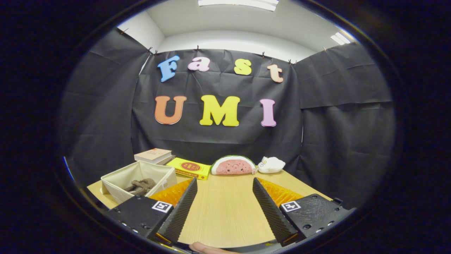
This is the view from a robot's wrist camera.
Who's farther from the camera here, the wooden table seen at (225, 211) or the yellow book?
The yellow book is further.
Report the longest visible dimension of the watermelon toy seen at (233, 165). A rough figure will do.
Maybe 28 centimeters.
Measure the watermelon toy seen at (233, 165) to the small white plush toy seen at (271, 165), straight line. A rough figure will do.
I get 26 centimeters.
